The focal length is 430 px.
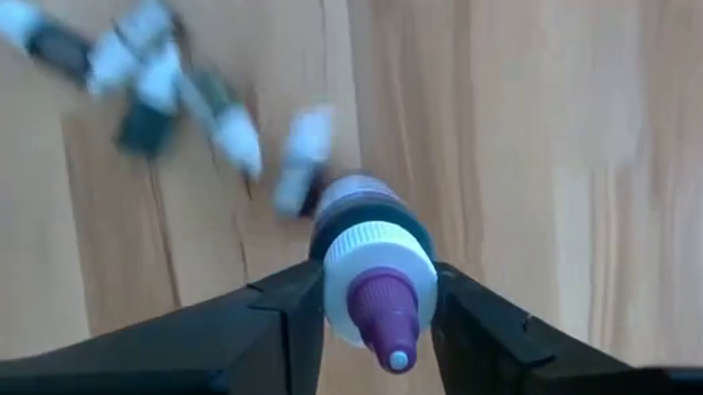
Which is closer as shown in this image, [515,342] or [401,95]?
[515,342]

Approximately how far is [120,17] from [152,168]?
0.066 meters

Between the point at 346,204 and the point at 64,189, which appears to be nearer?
the point at 346,204

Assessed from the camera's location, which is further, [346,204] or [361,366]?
[361,366]

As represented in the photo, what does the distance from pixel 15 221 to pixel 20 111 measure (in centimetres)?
4.9

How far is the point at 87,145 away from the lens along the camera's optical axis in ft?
0.611

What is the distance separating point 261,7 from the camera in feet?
0.615

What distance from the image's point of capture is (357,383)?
194 mm

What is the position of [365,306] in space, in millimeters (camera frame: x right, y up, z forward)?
(3, -22, 88)

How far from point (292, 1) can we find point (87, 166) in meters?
0.116

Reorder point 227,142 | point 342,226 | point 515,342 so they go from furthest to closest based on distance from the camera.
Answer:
point 227,142
point 342,226
point 515,342

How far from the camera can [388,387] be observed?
0.642 ft

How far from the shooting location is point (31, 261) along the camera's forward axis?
186 millimetres

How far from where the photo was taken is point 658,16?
7.69 inches

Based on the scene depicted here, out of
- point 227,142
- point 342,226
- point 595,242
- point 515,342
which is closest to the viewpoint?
point 515,342

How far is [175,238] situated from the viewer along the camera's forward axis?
0.622ft

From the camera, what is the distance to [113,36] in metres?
0.173

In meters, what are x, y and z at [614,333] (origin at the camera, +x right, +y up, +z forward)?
(0.121, -0.063, 0.199)

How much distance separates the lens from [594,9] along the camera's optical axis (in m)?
0.194

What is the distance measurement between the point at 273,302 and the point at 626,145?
0.189m

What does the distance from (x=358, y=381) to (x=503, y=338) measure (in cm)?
14.3

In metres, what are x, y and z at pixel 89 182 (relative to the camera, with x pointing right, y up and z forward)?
(-0.116, 0.006, 0.187)

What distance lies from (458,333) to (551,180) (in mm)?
140
